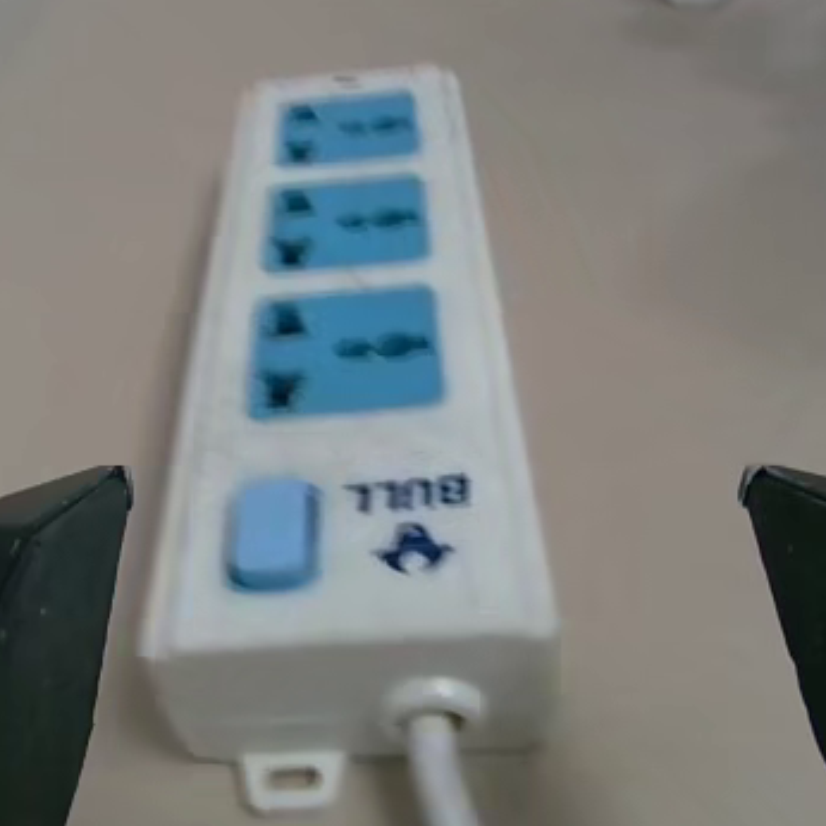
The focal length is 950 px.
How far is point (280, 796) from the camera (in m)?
0.143
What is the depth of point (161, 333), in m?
0.227
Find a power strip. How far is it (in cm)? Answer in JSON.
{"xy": [349, 588], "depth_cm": 12.9}
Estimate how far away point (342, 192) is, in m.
0.198
